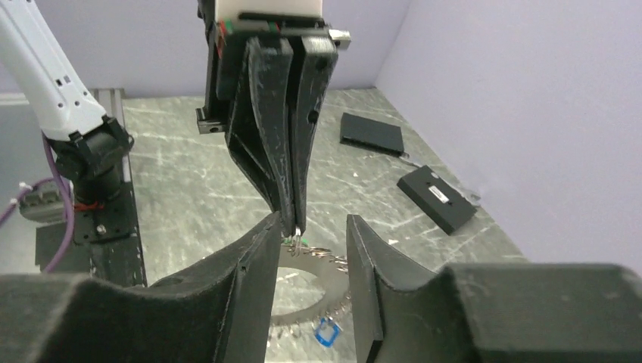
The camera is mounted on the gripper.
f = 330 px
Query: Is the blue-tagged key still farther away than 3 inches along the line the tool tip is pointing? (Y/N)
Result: N
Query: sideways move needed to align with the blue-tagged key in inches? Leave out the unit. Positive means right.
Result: 0.3
